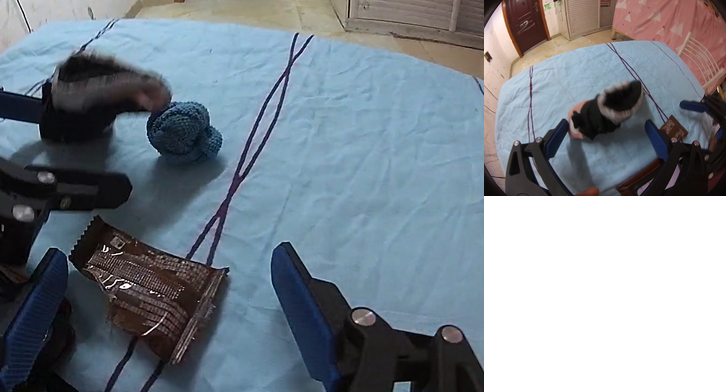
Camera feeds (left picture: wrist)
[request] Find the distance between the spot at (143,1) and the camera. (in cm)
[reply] 222.0
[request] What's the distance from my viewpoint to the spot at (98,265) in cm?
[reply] 12.7
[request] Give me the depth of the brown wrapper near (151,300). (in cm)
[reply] 11.9
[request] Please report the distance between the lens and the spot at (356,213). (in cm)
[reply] 16.4
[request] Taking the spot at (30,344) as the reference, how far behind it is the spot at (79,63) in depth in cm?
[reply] 6.7
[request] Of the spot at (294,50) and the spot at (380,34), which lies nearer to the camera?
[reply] spot at (294,50)
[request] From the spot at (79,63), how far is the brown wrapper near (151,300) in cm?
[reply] 11.4
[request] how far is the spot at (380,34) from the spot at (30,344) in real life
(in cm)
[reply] 218.6
